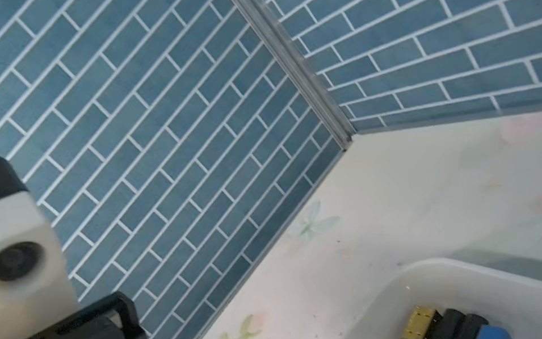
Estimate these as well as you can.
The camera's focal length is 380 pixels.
Roughly how far is the surface at (425, 325) from the surface at (419, 252) in the actual scene? Answer: About 135 millimetres.
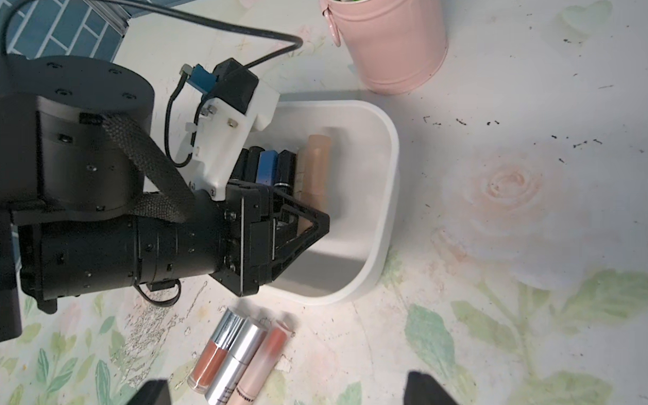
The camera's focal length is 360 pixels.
Roughly how far is the surface at (153, 304) from the surface at (24, 93) in the actual scene? Answer: About 331 millimetres.
